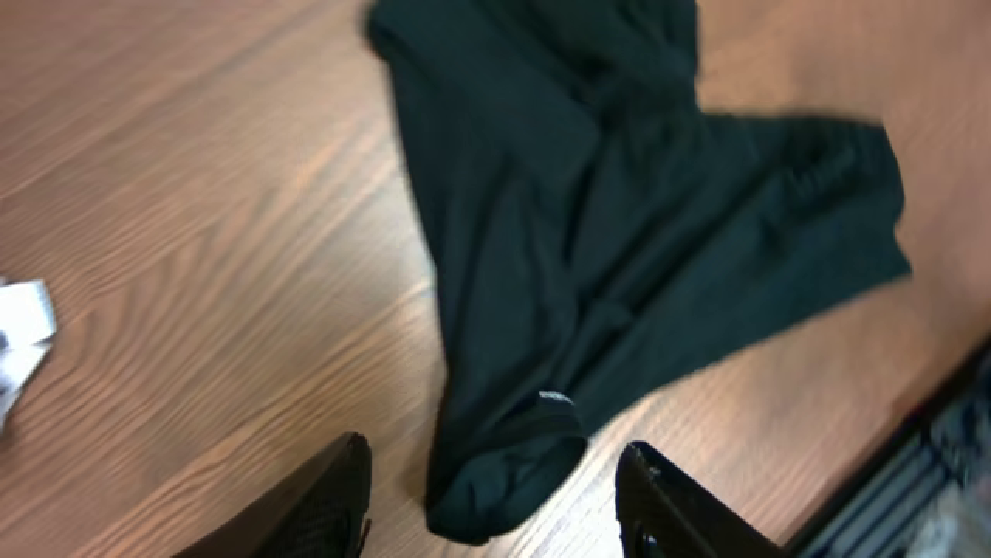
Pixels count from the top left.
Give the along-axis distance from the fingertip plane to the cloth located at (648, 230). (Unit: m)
0.299 meters

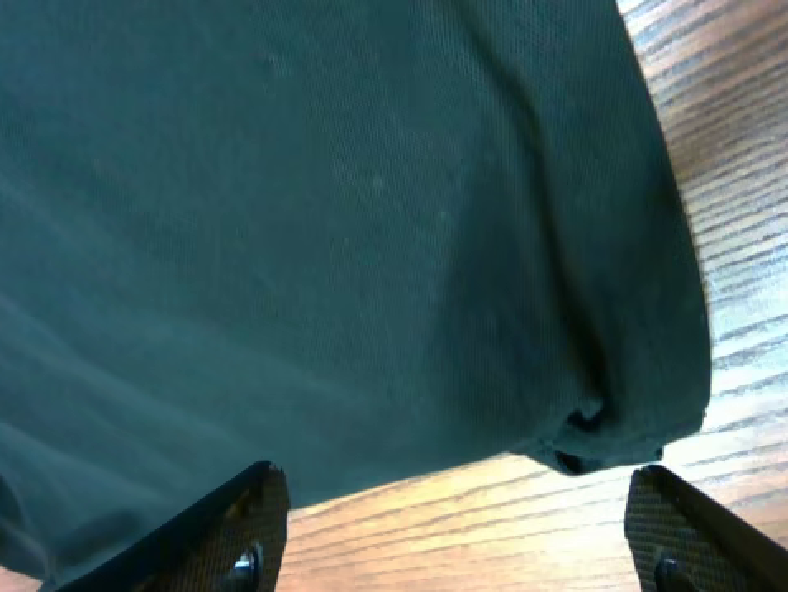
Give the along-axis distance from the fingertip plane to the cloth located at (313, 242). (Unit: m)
0.080 meters

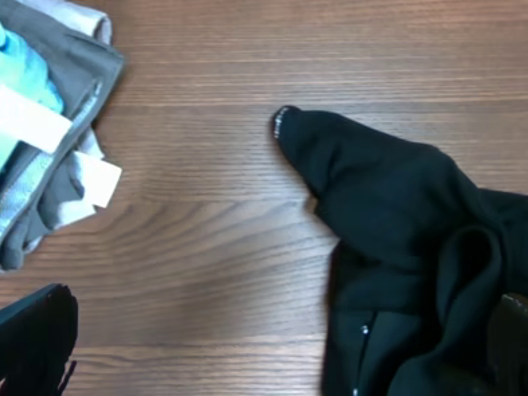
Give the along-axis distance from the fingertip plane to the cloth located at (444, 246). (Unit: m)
0.207 meters

